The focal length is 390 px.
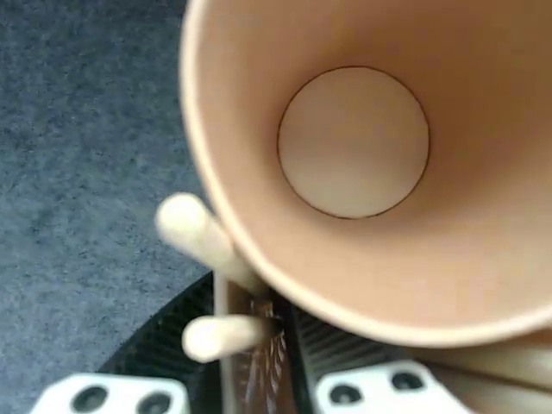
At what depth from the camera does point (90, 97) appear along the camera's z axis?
254mm

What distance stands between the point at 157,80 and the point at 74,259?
0.415ft

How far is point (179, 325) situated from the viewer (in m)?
0.097

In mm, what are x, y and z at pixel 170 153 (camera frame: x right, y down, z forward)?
(-66, -33, 248)

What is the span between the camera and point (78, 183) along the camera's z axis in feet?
0.830

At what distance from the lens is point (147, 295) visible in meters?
0.247

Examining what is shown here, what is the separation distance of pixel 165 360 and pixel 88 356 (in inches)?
7.84

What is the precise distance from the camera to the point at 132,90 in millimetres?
251

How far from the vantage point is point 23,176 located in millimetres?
257

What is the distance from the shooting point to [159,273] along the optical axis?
24.6 centimetres

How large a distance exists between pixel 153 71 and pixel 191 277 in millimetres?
134

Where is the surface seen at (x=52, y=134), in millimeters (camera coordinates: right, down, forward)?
(-145, -47, 256)

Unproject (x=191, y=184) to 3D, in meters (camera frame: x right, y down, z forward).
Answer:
(-0.052, -0.014, 0.246)

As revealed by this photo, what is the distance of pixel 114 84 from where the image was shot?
0.829 feet

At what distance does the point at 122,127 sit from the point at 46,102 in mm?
56

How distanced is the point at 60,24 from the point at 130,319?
19.8 centimetres

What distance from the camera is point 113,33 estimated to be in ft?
0.832
